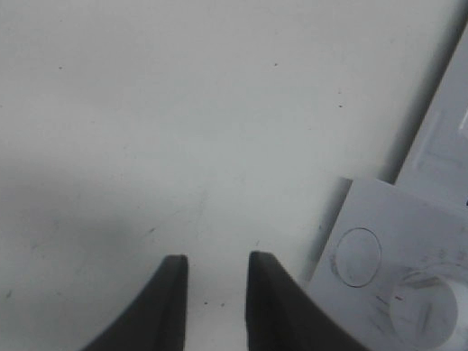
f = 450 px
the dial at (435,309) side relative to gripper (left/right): right
